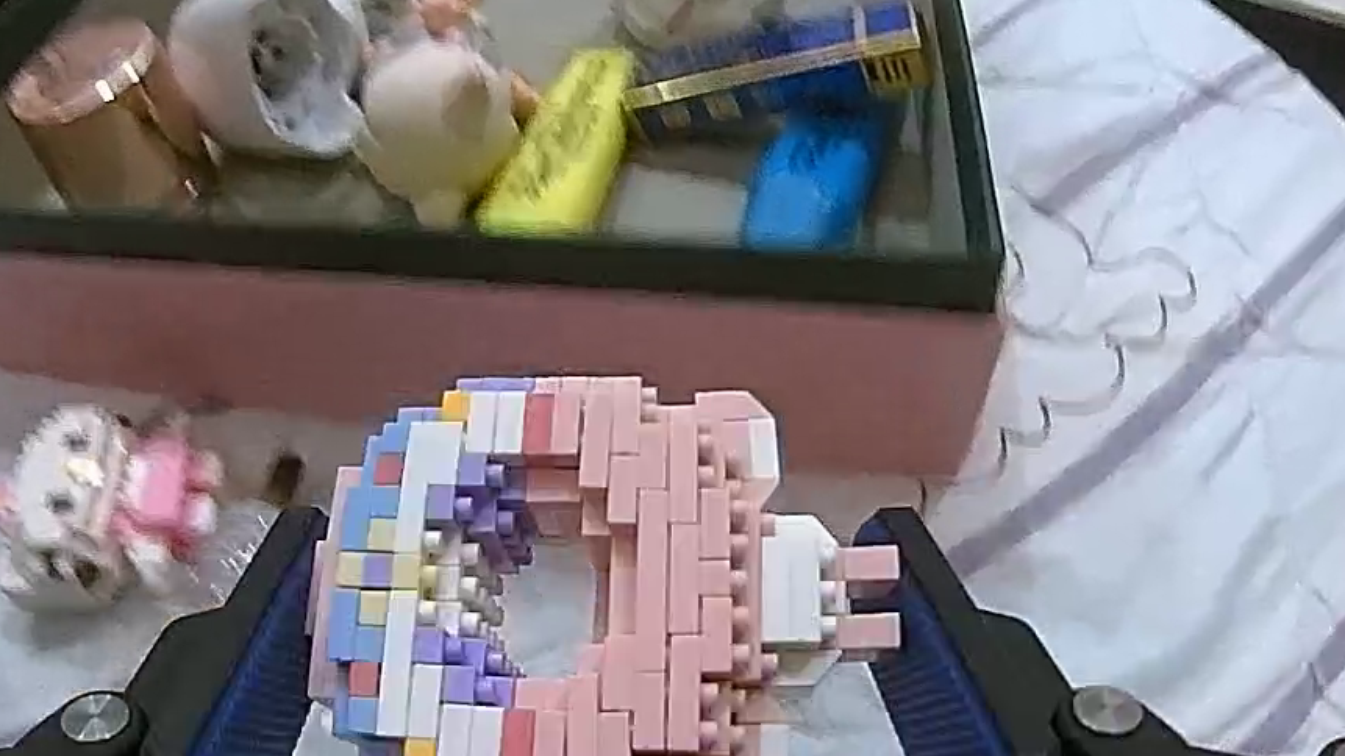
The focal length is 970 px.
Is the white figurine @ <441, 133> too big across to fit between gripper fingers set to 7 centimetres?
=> No.
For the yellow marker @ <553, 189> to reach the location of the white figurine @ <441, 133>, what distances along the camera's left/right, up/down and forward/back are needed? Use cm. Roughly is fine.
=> 3 left; 1 up; 0 back
